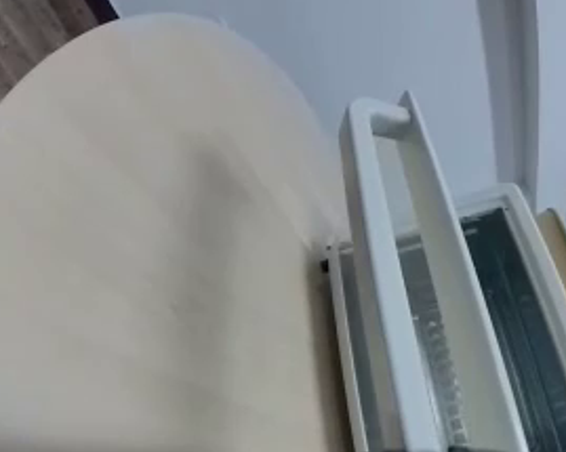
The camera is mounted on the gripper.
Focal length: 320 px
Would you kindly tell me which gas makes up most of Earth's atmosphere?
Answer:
Nitrogen makes up most of Earth's atmosphere.
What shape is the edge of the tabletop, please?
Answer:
Curved and rounded
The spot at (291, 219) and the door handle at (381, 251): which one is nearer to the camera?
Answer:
The door handle at (381, 251) is closer.
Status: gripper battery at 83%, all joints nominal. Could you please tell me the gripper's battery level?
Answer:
The gripper's battery level is 83%.
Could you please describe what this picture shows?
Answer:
A pale tabletop with a curved edge fills the left side, and a white object with a long handle and a dark, glassy interior stands on the right, against a plain light wall.
